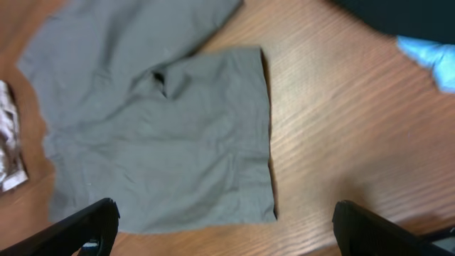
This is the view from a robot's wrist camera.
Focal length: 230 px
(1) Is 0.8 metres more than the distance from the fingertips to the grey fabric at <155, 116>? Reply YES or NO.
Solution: YES
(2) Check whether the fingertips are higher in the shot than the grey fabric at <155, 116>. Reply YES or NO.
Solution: NO
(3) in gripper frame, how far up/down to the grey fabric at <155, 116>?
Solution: 0.088 metres down
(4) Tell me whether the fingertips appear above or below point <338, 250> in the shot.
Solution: above
